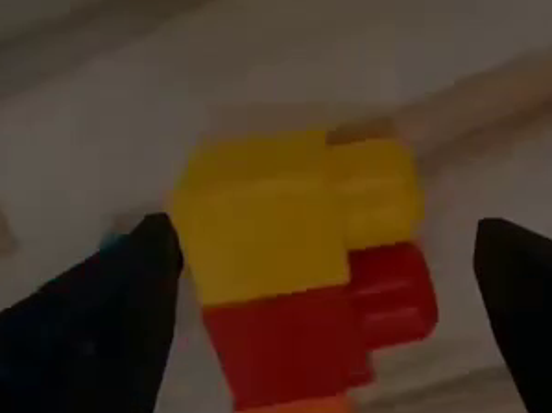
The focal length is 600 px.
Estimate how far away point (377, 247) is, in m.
0.14
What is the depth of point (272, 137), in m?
0.16
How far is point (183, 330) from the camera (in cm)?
18.9
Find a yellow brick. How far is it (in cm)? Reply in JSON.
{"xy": [373, 172], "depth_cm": 13.3}
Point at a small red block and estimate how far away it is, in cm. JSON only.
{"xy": [287, 340], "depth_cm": 13.7}
